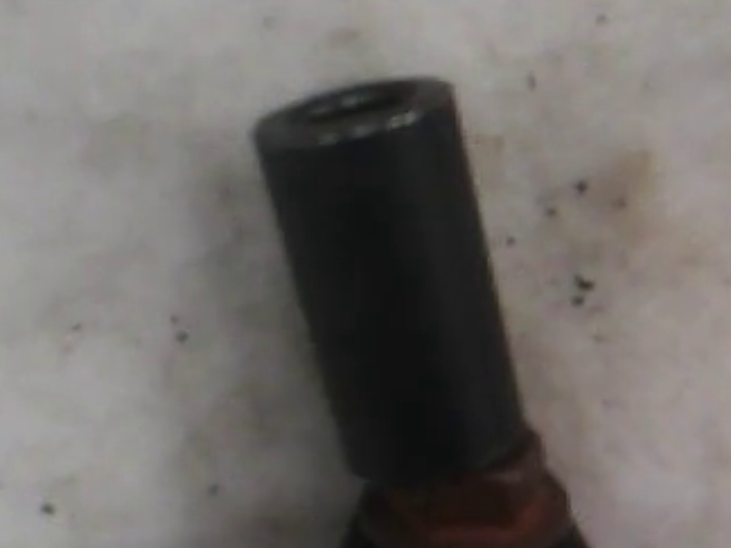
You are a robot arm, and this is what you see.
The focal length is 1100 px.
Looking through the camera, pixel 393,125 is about 8.4 centimetres away.
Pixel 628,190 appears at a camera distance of 10.6 centimetres.
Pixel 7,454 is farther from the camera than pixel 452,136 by 2.1 centimetres.
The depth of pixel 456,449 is 9.3 centimetres.
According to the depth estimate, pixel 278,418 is 11.0 centimetres from the camera.
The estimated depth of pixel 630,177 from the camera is 10.6 centimetres.
